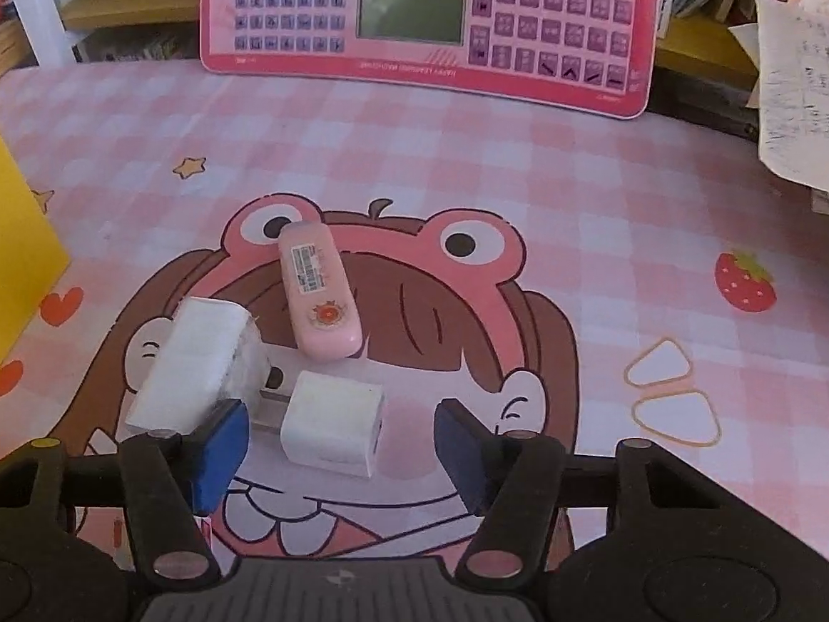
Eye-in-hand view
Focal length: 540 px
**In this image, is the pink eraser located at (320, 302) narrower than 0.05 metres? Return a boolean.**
True

